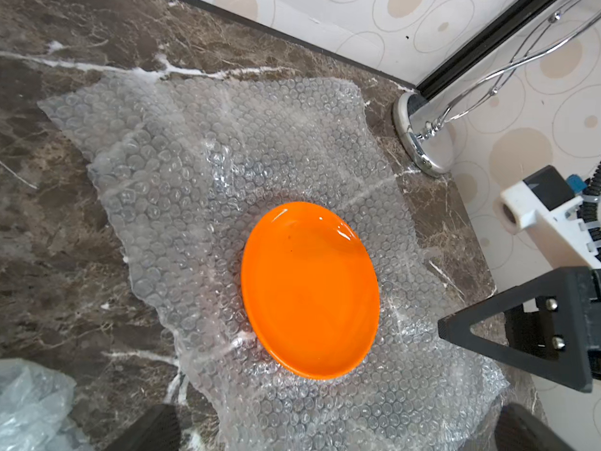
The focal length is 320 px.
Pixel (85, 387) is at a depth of 194 mm.
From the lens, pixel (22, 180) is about 216 mm away.
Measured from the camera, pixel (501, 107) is 577 mm away.
